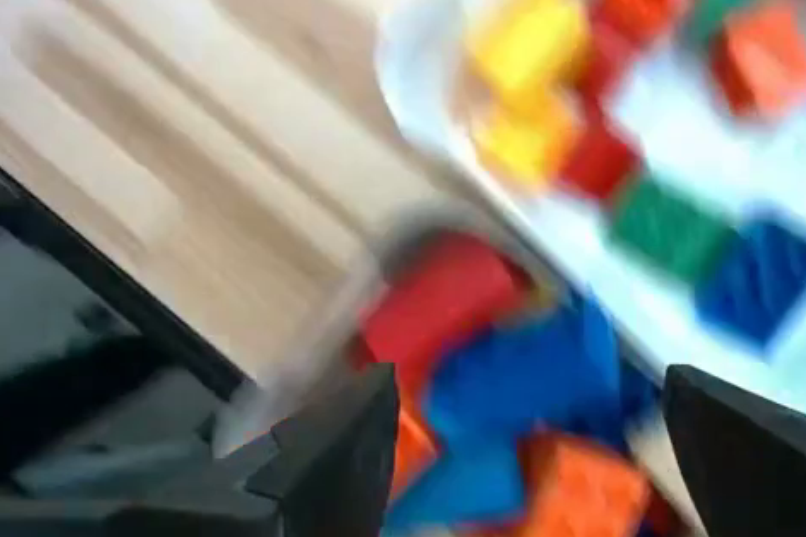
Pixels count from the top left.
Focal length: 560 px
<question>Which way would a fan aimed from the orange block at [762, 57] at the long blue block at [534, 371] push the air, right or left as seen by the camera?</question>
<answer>left</answer>
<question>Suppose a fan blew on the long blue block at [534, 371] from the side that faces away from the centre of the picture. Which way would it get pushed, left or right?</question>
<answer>left</answer>
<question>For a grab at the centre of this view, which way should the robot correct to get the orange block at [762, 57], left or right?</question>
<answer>right</answer>
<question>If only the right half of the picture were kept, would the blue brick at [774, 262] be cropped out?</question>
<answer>no</answer>
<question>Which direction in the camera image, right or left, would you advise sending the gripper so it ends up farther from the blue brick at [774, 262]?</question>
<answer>left</answer>
